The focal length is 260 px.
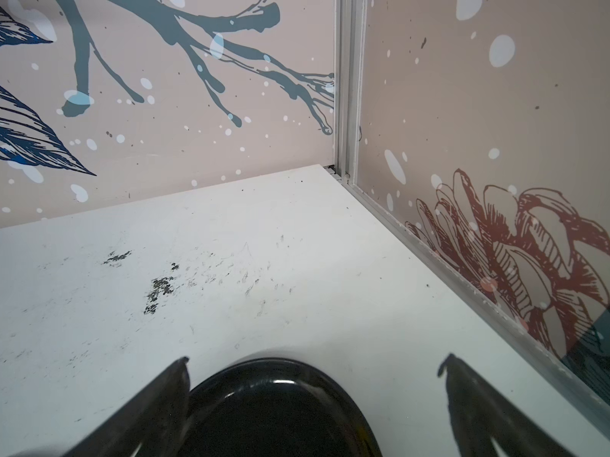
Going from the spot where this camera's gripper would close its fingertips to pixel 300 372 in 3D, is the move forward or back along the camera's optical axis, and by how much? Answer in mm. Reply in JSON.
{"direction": "forward", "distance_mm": 94}

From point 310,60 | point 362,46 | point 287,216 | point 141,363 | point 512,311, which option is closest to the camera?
point 141,363

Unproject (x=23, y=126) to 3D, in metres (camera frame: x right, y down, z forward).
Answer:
(-0.379, -0.130, 0.365)

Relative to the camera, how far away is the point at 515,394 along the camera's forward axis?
7.17 inches

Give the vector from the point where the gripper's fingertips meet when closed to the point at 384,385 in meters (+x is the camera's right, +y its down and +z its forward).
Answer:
(0.057, 0.063, 0.100)

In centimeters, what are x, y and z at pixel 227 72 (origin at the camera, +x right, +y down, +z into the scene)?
(-12.1, -23.1, 40.9)

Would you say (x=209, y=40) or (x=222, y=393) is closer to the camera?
(x=222, y=393)

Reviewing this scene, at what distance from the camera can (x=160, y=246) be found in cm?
34.1

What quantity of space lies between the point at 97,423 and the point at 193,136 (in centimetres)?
37.1

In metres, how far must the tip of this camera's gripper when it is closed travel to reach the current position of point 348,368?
0.129

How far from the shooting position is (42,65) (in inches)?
13.48

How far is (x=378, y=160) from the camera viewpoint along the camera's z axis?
17.39 inches

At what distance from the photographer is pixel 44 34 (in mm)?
330

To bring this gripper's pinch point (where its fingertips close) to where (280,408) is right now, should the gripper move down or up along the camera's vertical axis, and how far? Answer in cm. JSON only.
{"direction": "down", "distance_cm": 6.8}

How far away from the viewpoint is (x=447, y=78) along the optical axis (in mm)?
273

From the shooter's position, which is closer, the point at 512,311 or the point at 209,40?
the point at 512,311

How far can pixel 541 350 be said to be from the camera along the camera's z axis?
0.240 meters

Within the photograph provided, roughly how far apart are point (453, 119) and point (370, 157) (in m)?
0.194

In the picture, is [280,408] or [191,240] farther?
[191,240]

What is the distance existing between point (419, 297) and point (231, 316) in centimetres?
18.6

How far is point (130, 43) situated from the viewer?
358mm

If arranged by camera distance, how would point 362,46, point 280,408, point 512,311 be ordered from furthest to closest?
point 362,46 > point 512,311 > point 280,408

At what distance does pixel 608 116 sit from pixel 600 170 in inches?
1.37

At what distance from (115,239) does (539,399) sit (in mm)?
471

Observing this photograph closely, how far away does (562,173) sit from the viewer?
0.196m

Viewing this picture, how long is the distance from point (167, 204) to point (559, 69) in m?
0.483

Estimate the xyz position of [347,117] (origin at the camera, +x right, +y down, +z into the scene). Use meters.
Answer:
(0.082, -0.198, 0.479)
